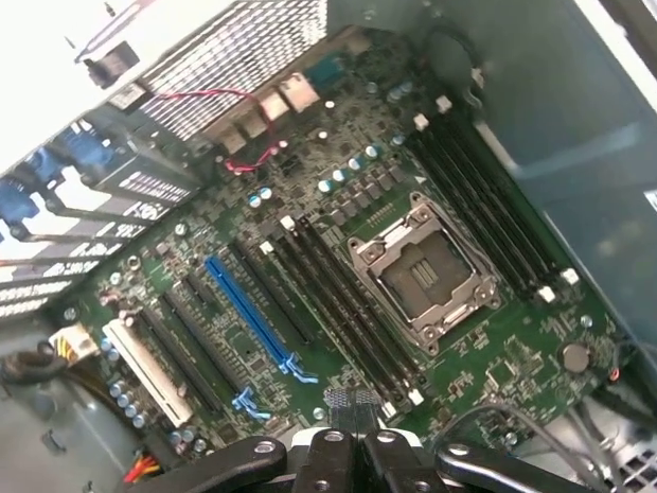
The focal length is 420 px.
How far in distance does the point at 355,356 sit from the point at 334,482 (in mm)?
224

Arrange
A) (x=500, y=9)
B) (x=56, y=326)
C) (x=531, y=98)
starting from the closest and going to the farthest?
(x=500, y=9) → (x=531, y=98) → (x=56, y=326)

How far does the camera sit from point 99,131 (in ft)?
0.609

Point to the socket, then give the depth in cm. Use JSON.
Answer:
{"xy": [421, 271], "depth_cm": 30.1}

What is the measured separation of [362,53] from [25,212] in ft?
0.766

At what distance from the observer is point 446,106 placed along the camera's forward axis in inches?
11.20

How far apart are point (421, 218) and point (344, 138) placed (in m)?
0.080

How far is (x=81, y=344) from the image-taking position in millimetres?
287

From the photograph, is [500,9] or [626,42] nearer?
[626,42]

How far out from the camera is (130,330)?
299 millimetres

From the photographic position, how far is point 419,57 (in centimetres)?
29.7

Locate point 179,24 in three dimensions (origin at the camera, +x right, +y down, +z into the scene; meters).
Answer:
(-0.054, -0.080, 0.151)

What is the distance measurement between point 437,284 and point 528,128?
0.118 meters

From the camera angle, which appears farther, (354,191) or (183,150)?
(354,191)

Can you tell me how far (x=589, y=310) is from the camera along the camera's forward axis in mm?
304

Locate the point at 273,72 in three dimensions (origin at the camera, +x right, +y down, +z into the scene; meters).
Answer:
(-0.034, -0.110, 0.264)

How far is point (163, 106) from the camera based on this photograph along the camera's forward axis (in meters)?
0.212

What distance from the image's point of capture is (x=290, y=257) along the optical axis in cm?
30.0
